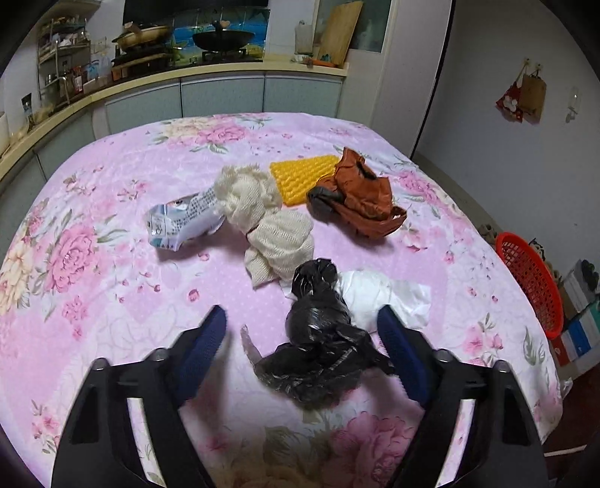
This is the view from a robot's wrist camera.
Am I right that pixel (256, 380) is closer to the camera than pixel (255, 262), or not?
yep
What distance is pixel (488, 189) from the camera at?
approximately 145.5 cm
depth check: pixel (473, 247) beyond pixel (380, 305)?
yep
